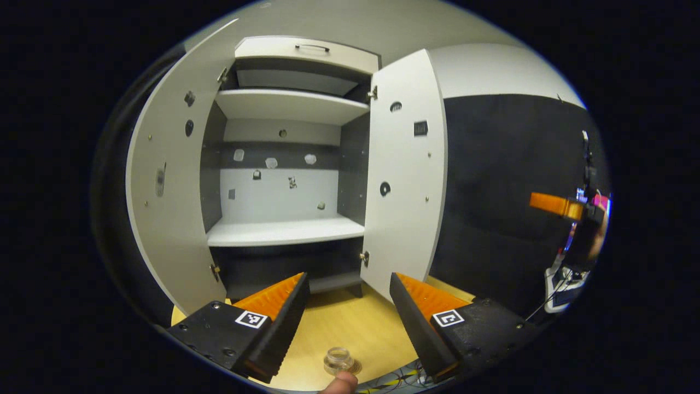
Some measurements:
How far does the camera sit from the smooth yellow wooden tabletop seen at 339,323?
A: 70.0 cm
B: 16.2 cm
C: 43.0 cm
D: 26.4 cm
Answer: C
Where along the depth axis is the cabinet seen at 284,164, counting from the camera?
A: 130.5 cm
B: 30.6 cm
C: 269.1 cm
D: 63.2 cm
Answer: D
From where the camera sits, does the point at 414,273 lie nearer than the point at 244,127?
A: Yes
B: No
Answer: A
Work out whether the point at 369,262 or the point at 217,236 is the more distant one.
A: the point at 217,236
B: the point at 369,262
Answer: B
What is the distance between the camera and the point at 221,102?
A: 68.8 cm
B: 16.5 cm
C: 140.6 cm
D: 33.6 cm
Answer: D
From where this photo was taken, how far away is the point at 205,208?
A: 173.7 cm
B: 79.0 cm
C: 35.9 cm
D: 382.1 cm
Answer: C
